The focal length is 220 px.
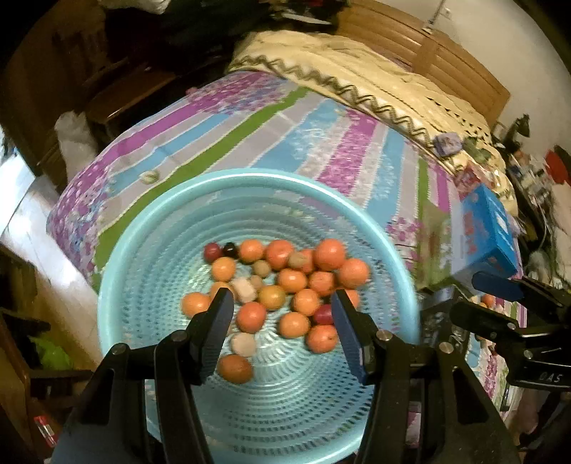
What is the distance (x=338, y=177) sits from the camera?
45.1 centimetres

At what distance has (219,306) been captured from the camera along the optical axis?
0.323ft

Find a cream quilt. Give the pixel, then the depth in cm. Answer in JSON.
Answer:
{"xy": [374, 79], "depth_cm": 70.3}

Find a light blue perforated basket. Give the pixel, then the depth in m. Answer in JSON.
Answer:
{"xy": [150, 228], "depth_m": 0.210}

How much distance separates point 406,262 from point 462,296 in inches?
5.42

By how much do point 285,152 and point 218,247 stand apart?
0.868 ft

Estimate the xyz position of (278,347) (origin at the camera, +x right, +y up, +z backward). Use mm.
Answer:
(-8, -148, -269)

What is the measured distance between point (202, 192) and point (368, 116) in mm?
656

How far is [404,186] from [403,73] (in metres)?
0.958

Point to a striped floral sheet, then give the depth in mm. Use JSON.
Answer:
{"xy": [249, 118], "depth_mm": 482}

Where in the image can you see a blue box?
(485,228)

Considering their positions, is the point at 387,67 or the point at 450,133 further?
the point at 387,67

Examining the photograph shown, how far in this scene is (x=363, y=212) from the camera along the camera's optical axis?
284 mm

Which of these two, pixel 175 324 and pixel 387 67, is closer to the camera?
pixel 175 324

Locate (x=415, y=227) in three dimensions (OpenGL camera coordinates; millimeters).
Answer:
(293, 22, -430)

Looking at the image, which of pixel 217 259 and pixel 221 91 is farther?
pixel 221 91

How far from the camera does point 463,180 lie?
0.551m

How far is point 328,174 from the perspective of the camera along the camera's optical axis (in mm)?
448

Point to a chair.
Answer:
[117,89]

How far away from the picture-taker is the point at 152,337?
200 mm

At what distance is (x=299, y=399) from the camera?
0.751 ft

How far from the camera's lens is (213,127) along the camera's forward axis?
1.469 ft
